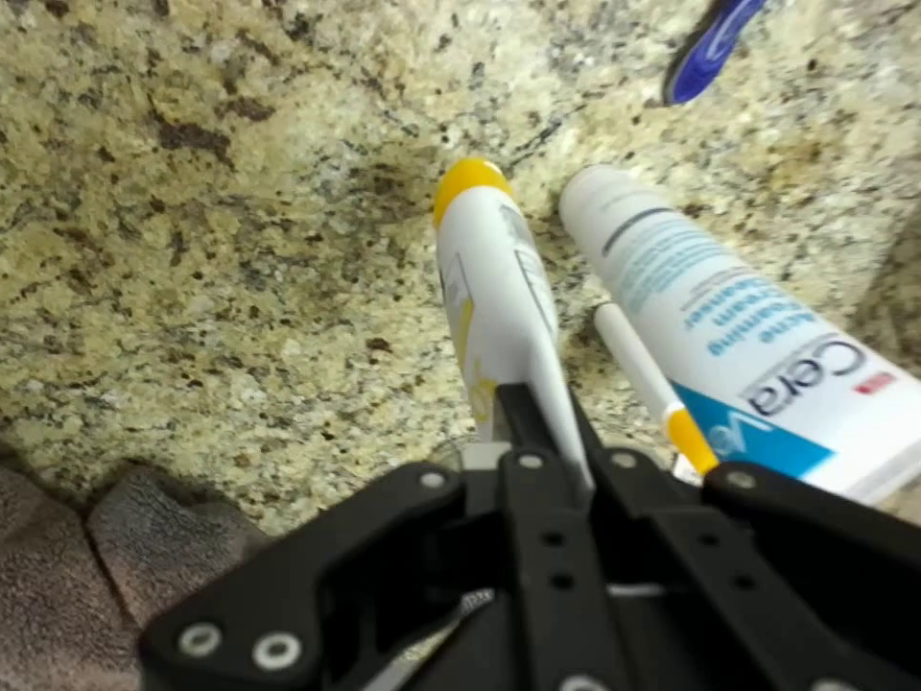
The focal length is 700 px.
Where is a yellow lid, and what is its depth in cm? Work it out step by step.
Location: (474, 174)
Endpoints: (435, 200), (500, 172)
Span in the image = sqrt((500 - 435)^2 + (200 - 172)^2) = 71 px
Physical span: about 2.4 cm
Distance from the camera = focal length * physical span / span in the image = 700 * 2.4 / 71 = 23.7 cm
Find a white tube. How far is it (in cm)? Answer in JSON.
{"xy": [807, 406], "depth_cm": 19.1}
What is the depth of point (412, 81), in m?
0.284
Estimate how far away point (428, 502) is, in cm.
11.4
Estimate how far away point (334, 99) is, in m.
0.282
